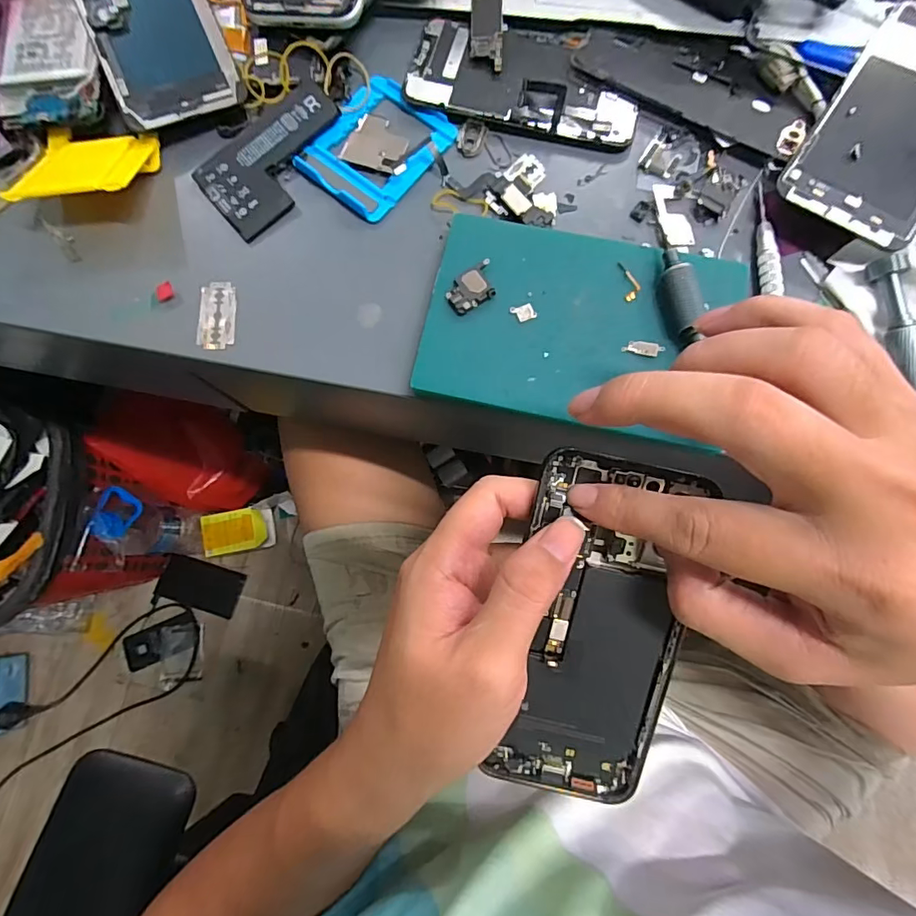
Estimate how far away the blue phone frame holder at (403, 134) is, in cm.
29.9
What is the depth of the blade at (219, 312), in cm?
28.5
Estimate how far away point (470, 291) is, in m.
0.264
